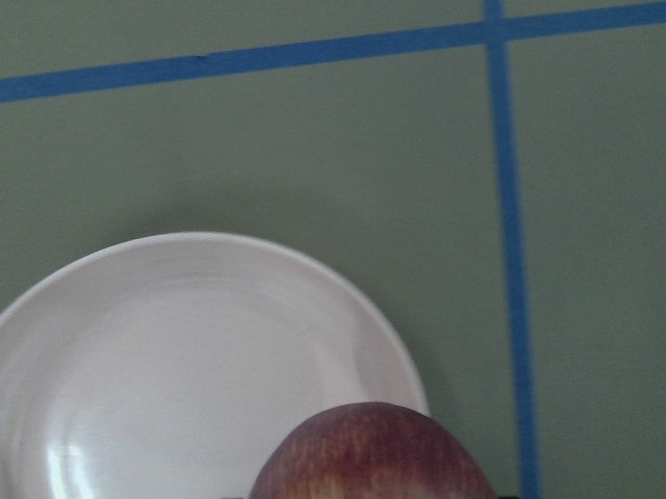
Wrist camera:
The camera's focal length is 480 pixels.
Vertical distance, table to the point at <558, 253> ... 0.000 metres
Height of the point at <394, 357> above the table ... 0.016 metres
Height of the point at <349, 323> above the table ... 0.015 metres
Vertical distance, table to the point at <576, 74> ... 0.000 metres
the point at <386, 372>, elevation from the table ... 0.016 metres
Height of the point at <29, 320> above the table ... 0.018 metres
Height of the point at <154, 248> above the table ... 0.025 metres
